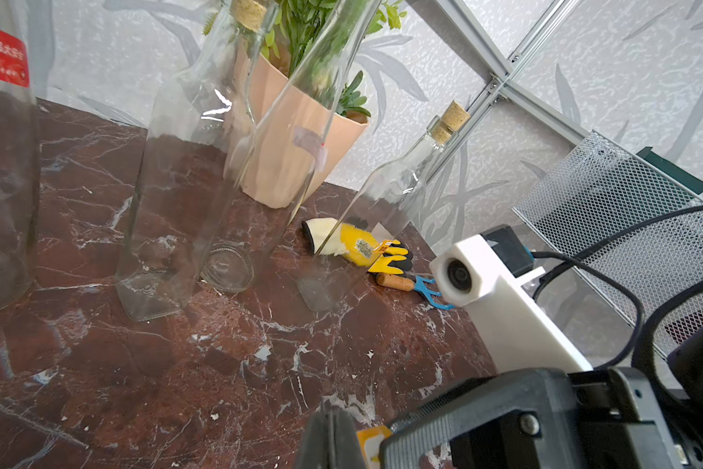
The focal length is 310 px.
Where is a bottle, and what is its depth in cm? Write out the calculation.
Pixel: (351, 242)
Endpoints: (298, 288), (446, 143)
Size in the image = √((446 - 298)² + (288 - 143)²) = 207 px
Physical size ≈ 24.5 cm
Depth = focal length · physical size / size in the image = 310 · 24.5 / 207 = 36.7 cm
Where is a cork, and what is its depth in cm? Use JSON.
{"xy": [455, 118], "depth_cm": 29.2}
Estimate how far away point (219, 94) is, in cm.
18.4
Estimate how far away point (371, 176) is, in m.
0.34
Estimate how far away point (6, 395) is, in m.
0.20
